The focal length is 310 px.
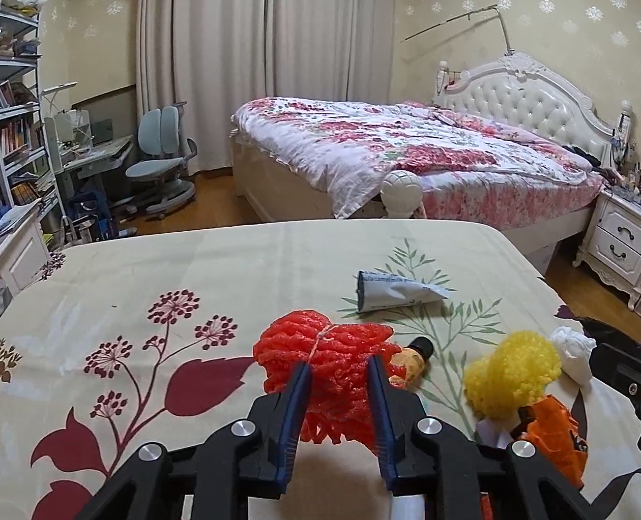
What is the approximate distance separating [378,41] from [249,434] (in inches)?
141.02

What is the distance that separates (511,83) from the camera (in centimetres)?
189.8

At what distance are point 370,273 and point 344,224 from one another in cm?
17.7

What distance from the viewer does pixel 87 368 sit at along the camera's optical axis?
213mm

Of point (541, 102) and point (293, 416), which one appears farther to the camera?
point (541, 102)

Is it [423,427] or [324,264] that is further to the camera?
[324,264]

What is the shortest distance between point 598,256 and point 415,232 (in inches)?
70.63

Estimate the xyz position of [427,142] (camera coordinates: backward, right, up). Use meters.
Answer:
(-0.944, 0.348, 0.397)

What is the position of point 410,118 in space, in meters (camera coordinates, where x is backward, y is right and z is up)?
(-1.764, 0.547, 0.900)

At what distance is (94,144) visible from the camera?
2044 millimetres

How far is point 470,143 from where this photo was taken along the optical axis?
109.7 cm

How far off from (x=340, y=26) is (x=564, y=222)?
8.716ft

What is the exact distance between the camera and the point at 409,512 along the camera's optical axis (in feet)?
0.402

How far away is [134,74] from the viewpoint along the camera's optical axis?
1972mm

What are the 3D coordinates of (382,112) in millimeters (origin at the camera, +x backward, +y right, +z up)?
(-2008, 421, 1053)

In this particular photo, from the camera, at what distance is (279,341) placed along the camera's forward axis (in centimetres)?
12.7

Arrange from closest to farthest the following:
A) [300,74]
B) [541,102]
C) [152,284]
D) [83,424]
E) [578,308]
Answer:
[83,424], [152,284], [578,308], [541,102], [300,74]

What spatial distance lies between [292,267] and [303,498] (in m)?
0.240

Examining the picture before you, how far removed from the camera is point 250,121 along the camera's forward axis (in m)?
1.596

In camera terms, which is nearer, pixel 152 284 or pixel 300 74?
pixel 152 284

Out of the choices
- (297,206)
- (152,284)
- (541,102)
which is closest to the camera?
(152,284)

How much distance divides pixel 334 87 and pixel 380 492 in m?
3.232

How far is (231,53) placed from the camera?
2214mm
